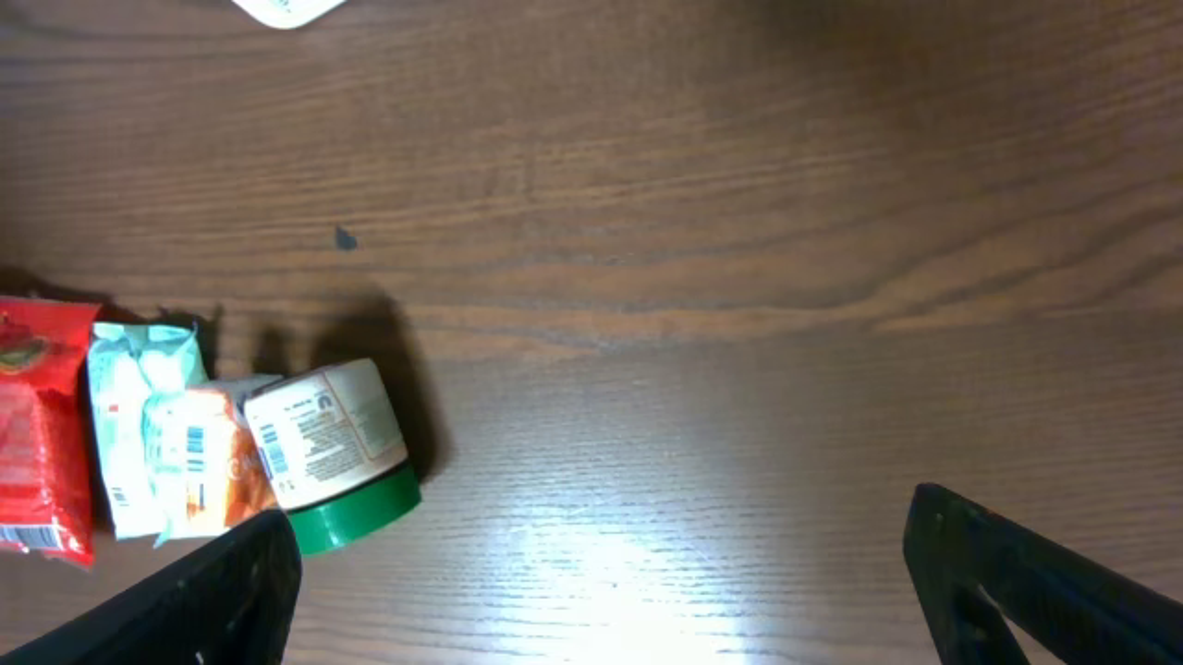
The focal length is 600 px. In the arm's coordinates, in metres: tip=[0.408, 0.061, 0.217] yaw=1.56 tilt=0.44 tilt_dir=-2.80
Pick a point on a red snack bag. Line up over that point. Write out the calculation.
Red snack bag: pixel (43, 326)
Where the gripper would land: (657, 390)
Gap right in the image ≈ -0.364 m
Gap up in the image ≈ 0.033 m
Image right, in the arm's axes = (cos(yaw), sin(yaw)) = (cos(1.56), sin(1.56)) = (0.011, 1.000)
Image up, in the arm's axes = (-sin(yaw), cos(yaw)) = (-1.000, 0.011)
Move = gap right × image right + gap up × image up = -0.364 × (0.011, 1.000) + 0.033 × (-1.000, 0.011) = (-0.037, -0.364) m
New position = tip + move = (0.408, 0.061) + (-0.037, -0.364) = (0.371, -0.303) m
Length of the move = √((-0.037)² + (-0.364)²) = 0.366 m
Lined up before moving (within 0.02 m)? 0.366 ≥ 0.02, so no
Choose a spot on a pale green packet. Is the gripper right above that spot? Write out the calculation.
Pale green packet: pixel (145, 357)
Where the gripper would land: (657, 390)
Gap right in the image ≈ -0.290 m
Gap up in the image ≈ 0.016 m
Image right, in the arm's axes = (cos(yaw), sin(yaw)) = (cos(1.56), sin(1.56)) = (0.011, 1.000)
Image up, in the arm's axes = (-sin(yaw), cos(yaw)) = (-1.000, 0.011)
Move = gap right × image right + gap up × image up = -0.290 × (0.011, 1.000) + 0.016 × (-1.000, 0.011) = (-0.019, -0.290) m
New position = tip + move = (0.408, 0.061) + (-0.019, -0.290) = (0.389, -0.229) m
Length of the move = √((-0.019)² + (-0.290)²) = 0.291 m
Lined up (within 0.02 m)? 0.291 ≥ 0.02, so no
